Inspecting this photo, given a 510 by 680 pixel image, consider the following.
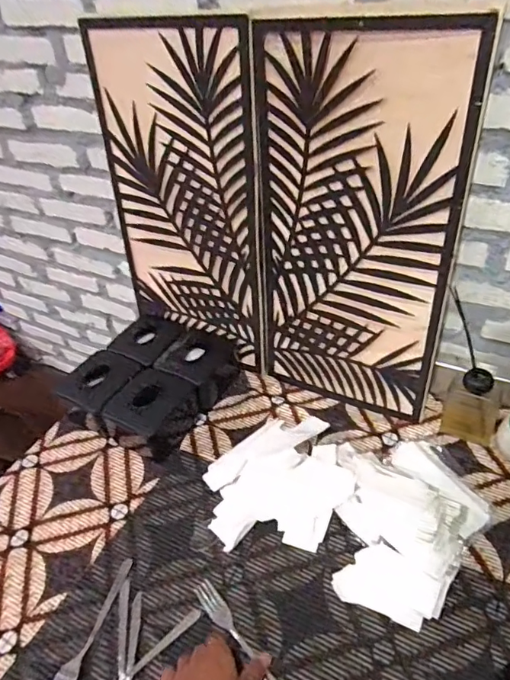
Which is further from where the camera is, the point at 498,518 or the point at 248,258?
the point at 248,258

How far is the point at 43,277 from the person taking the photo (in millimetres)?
1415

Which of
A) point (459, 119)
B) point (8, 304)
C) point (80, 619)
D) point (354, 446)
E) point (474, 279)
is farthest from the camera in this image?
point (8, 304)

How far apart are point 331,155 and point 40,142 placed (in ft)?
2.318

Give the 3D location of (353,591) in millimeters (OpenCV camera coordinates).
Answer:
(131, 335, 659)

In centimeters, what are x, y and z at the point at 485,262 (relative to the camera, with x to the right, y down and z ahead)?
(34.1, -11.4, 72.7)

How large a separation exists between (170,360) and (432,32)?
66.9 cm

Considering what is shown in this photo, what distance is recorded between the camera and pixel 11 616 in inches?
26.93

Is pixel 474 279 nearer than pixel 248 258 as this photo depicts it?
Yes

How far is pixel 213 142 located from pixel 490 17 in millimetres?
407

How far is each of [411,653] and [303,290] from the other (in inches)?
21.38

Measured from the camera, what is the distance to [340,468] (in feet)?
2.535

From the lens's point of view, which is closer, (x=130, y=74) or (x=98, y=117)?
(x=130, y=74)

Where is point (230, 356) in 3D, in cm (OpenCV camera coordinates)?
(-4.9, 3.3, 99.1)

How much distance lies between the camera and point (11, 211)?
129.4cm

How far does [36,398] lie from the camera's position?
1.562 meters

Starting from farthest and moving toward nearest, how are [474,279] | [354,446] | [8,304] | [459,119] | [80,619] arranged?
[8,304] → [354,446] → [474,279] → [80,619] → [459,119]

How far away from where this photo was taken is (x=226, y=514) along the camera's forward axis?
2.474ft

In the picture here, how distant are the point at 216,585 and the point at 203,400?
0.344m

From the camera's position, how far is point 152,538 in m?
0.748

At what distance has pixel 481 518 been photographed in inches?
27.75

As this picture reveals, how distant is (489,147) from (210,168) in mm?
411

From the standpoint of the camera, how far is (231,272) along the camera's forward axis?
2.956ft
